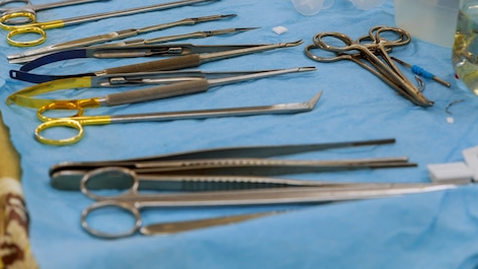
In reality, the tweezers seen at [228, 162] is 1.6 cm wide.
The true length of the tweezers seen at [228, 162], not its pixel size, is 21.3 cm.
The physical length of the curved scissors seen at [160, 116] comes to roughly 18.1 cm.
